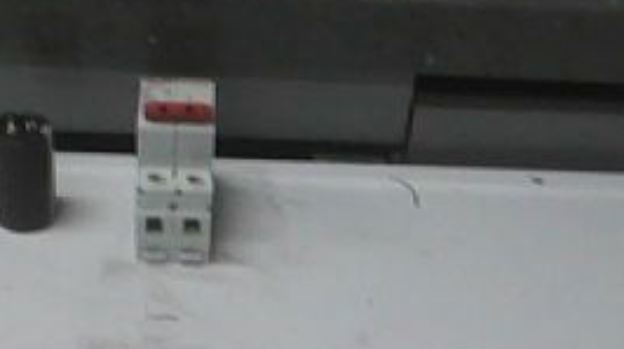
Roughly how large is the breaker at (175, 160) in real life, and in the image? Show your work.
Real size ~ 8.5 cm
Endpoints: (175, 80), (175, 261)
Size in the image = 261 - 80 = 181 px
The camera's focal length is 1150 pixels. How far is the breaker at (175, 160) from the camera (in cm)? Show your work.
Depth = focal length * real size / size in the image = 1150 * 8.5 / 181 = 54.0 cm
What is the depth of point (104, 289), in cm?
53.2
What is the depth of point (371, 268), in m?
0.551
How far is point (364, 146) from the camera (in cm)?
62.9
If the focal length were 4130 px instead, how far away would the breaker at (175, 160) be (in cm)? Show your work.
Depth = focal length * real size / size in the image = 4130 * 8.5 / 181 = 194.0 cm
